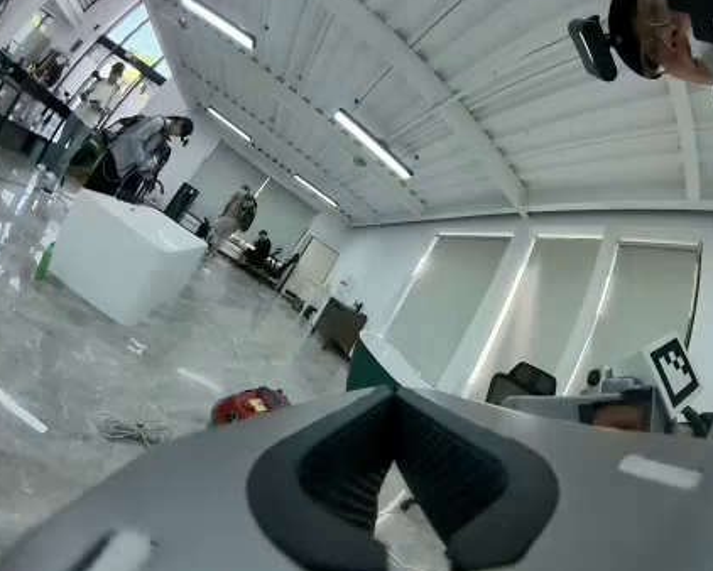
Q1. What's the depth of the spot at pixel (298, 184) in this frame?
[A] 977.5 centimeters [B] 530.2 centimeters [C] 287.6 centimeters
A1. [B] 530.2 centimeters

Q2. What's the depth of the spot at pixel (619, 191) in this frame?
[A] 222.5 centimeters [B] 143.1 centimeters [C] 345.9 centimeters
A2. [B] 143.1 centimeters

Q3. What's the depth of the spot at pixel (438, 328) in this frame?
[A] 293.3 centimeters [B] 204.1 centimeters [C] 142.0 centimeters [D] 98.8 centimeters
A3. [A] 293.3 centimeters

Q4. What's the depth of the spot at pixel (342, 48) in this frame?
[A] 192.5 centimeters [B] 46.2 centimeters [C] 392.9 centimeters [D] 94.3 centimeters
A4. [A] 192.5 centimeters

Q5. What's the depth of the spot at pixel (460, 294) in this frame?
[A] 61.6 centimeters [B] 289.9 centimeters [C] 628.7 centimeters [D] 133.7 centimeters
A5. [B] 289.9 centimeters

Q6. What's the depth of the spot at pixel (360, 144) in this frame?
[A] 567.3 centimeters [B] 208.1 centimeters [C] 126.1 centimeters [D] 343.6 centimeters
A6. [D] 343.6 centimeters

